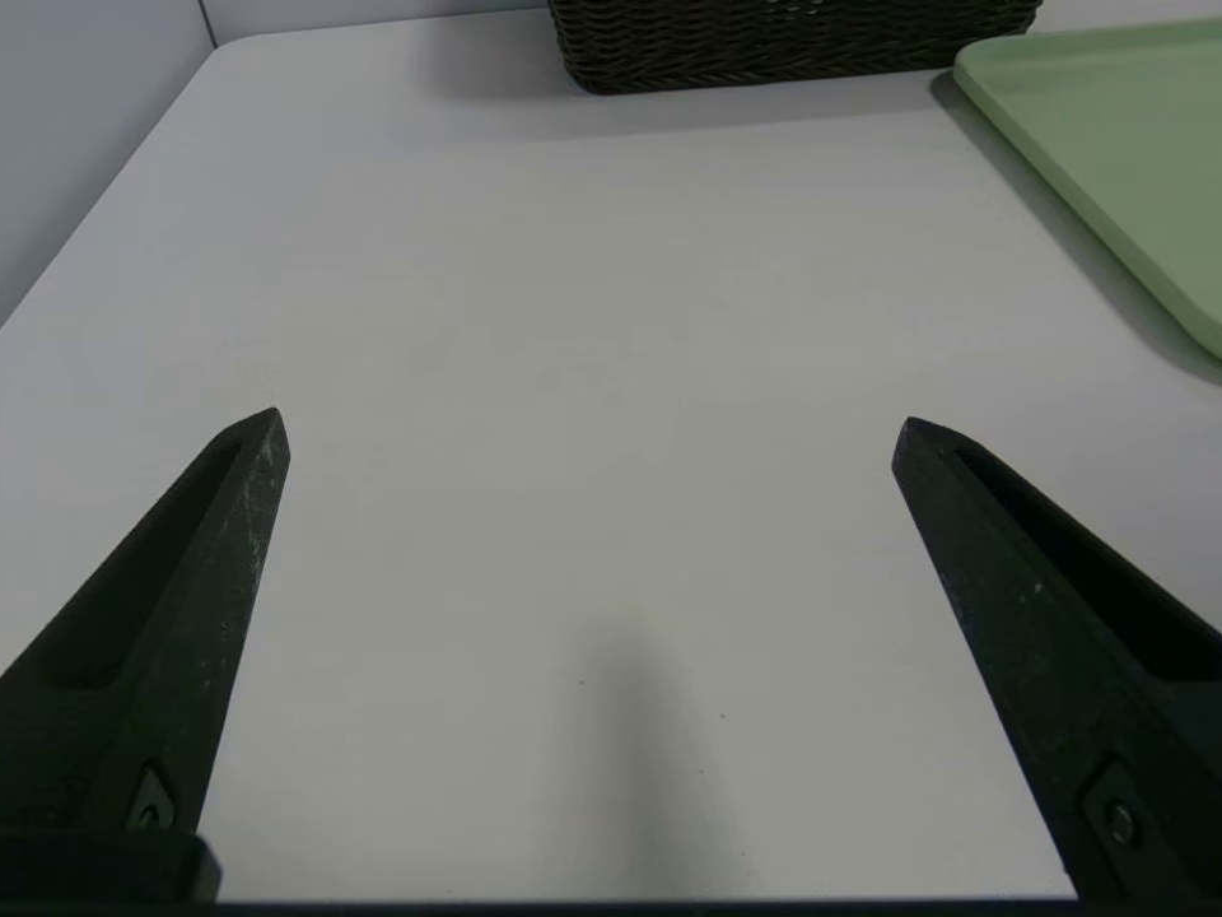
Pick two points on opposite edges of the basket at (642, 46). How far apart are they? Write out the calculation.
Real span ≈ 20.6 cm
Opposite edges: (560, 47), (962, 47)
Apparent span = 962 - 560 = 402 px
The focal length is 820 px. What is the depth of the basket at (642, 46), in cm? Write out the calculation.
Distance from the camera = focal length × real span / apparent span = 820 × 20.6 / 402 = 42.0 cm
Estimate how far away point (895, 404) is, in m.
0.251
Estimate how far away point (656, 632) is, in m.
0.201
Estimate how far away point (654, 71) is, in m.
0.425
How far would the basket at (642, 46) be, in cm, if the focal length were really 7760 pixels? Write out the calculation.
Distance from the camera = focal length × real span / apparent span = 7760 × 20.6 / 402 = 397.7 cm
